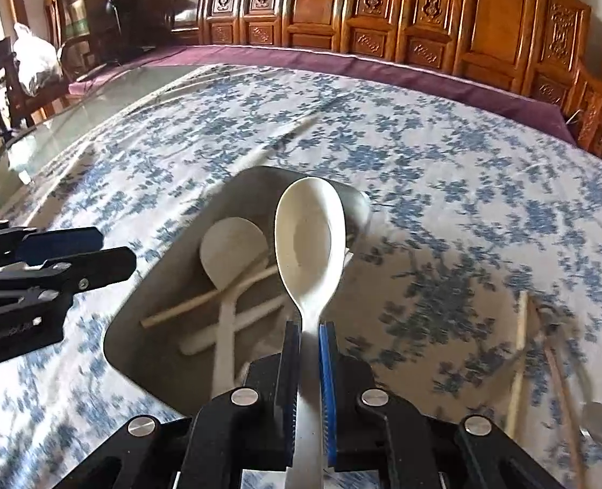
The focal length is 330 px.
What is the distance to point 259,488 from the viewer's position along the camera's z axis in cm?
16.2

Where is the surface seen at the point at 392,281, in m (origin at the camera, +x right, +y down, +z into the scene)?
(0.076, 0.030, 0.267)

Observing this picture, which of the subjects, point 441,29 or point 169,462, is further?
point 441,29

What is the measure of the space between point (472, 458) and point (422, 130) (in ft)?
1.536

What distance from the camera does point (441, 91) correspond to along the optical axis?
847 millimetres

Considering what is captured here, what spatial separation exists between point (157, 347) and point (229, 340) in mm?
59

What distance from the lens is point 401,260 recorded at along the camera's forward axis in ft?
0.926

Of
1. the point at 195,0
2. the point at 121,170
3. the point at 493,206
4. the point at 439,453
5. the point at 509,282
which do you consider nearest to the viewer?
the point at 439,453

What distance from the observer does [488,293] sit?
0.832 feet

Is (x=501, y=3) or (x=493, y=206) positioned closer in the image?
(x=493, y=206)

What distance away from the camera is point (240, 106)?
0.511 metres

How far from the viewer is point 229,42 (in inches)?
51.50

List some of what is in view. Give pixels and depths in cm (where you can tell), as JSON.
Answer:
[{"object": "tray", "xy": [134, 317], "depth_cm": 20.3}, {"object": "metal spoon", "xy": [599, 418]}, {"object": "white spoon", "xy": [309, 243], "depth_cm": 14.9}, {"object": "bare glass strip", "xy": [58, 130]}]

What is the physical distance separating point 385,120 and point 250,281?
343 millimetres

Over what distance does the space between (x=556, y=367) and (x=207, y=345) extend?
0.278m

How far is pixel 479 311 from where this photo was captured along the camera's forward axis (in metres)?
0.242

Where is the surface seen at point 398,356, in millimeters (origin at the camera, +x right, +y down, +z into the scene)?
(70, 80, 221)

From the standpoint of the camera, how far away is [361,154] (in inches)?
15.69
